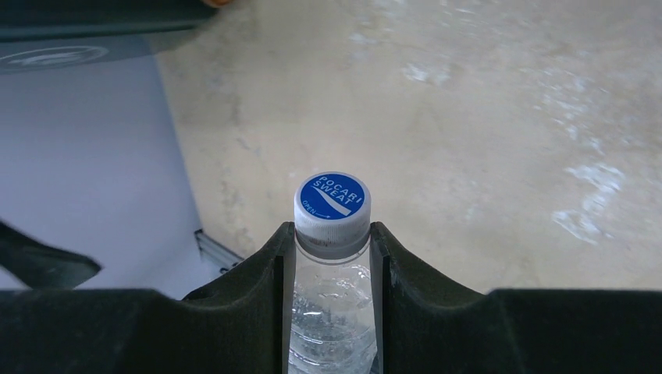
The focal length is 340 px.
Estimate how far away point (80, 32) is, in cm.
37.4
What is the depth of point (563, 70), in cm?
22.0
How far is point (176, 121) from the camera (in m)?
0.725
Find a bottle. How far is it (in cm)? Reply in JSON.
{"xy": [332, 335], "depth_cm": 14.1}
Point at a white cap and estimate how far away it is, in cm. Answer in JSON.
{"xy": [332, 198], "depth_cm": 12.6}
